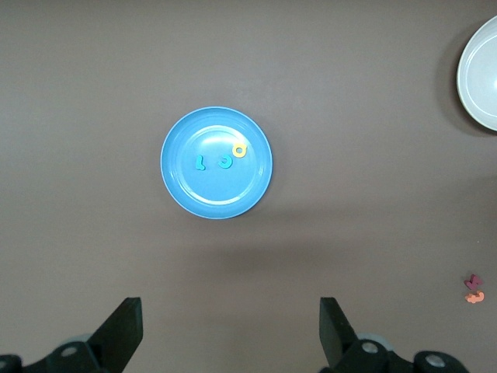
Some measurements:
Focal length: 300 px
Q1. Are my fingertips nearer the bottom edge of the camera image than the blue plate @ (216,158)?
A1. yes

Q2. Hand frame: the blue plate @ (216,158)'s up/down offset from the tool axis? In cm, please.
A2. 8.4 up

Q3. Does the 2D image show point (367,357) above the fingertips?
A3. no

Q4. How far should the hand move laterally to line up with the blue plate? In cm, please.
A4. 5.3 to the left

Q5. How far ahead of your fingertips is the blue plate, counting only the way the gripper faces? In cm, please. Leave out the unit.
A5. 39.0

